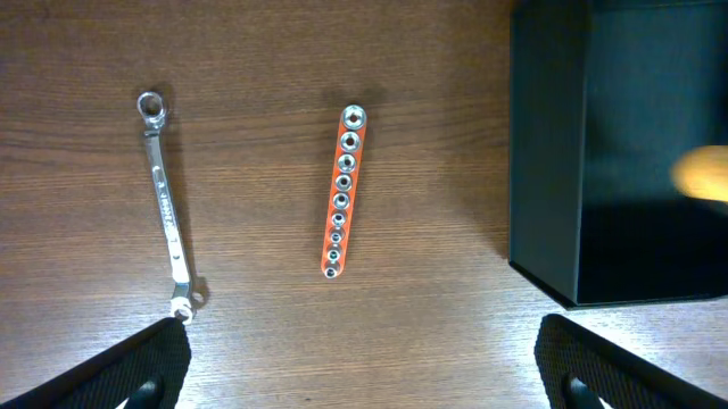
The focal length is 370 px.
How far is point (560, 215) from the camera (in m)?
0.201
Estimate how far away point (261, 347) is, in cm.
28.6
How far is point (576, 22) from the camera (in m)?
0.183
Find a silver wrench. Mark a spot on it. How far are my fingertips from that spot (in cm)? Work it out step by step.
Where the fingertips would meet: at (361, 335), depth ~ 9.5 cm
Silver wrench: at (150, 102), depth ~ 25.5 cm
Ahead = object depth - fingertip depth = 25.5 - 9.5 = 16.0 cm
Right of the fingertips ~ -14.9 cm
Down from the fingertips ~ -10.5 cm
Straight-line distance = sqrt(ahead**2 + right**2 + down**2) = sqrt(16.0**2 + (-14.9)**2 + (-10.5)**2) = 24.3 cm
